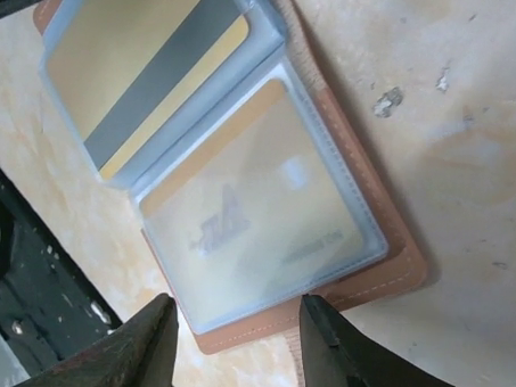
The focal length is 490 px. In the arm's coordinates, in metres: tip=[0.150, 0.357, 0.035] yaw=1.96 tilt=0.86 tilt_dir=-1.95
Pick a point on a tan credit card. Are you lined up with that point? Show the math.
Tan credit card: at (254, 232)
Where the gripper would land if lowered vertically: (278, 284)
Error right in the picture ≈ -0.009 m
Error up in the picture ≈ 0.015 m
Picture right, in the arm's axes = (cos(yaw), sin(yaw)) = (cos(1.96), sin(1.96)) = (-0.379, 0.925)
Picture up, in the arm's axes = (-sin(yaw), cos(yaw)) = (-0.925, -0.379)
Move = error right · picture right + error up · picture up = -0.009 · (-0.379, 0.925) + 0.015 · (-0.925, -0.379) = (-0.010, -0.014) m
New position = tip + move = (0.150, 0.357) + (-0.010, -0.014) = (0.140, 0.343) m
Length of the move = √((-0.010)² + (-0.014)²) = 0.017 m
Lined up (within 0.02 m)? 0.017 < 0.02, so yes
